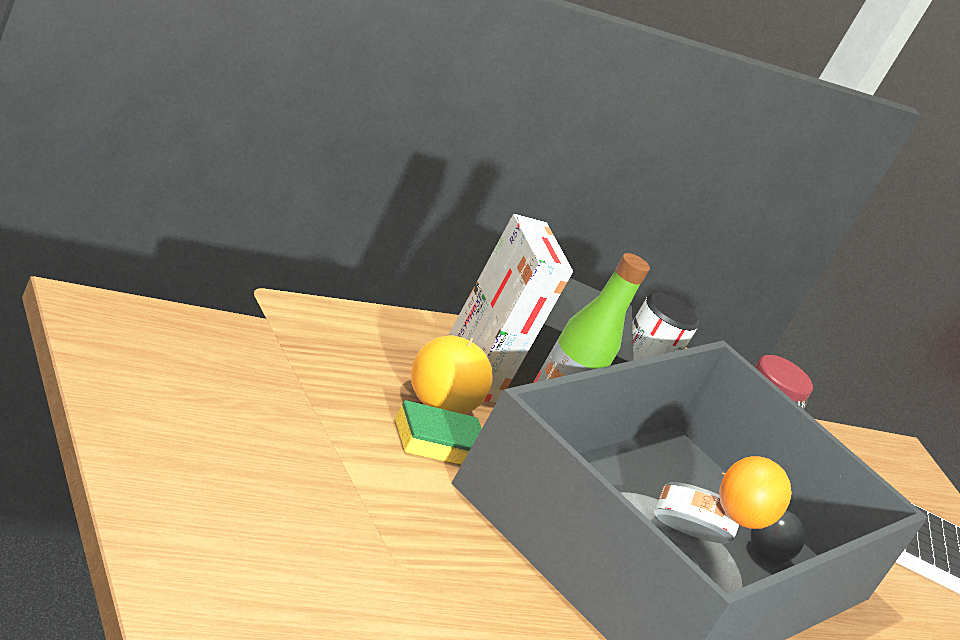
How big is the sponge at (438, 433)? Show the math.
Real size ≈ 7.8 cm
Edge pixels: (397, 424), (473, 442)
Size in pixels = sqrt((473 - 397)^2 + (442 - 424)^2) = 78 px
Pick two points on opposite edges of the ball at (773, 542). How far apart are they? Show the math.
Real size ≈ 5.4 cm
Edge pixels: (757, 552), (802, 527)
Size in pixels = sqrt((802 - 757)^2 + (552 - 527)^2) = 51 px
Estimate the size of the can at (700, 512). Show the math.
Real size ≈ 8.4 cm
Edge pixels: (658, 498), (738, 526)
Size in pixels = sqrt((738 - 658)^2 + (526 - 498)^2) = 85 px
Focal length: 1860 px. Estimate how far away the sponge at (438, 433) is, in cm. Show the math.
Distance from the camera = focal length * real size / size in pixels = 1860 * 7.8 / 78 = 186.0 cm
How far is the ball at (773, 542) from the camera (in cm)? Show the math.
Distance from the camera = focal length * real size / size in pixels = 1860 * 5.4 / 51 = 196.9 cm
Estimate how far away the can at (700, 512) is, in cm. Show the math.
Distance from the camera = focal length * real size / size in pixels = 1860 * 8.4 / 85 = 183.8 cm
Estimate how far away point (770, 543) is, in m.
1.937
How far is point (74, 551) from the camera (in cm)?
244.9
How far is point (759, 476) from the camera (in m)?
1.797
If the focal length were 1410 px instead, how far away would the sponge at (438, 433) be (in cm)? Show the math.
Distance from the camera = focal length * real size / size in pixels = 1410 * 7.8 / 78 = 141.0 cm
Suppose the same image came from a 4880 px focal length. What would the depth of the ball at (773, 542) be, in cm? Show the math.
Distance from the camera = focal length * real size / size in pixels = 4880 * 5.4 / 51 = 516.7 cm
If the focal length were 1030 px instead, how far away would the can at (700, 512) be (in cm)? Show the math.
Distance from the camera = focal length * real size / size in pixels = 1030 * 8.4 / 85 = 101.8 cm
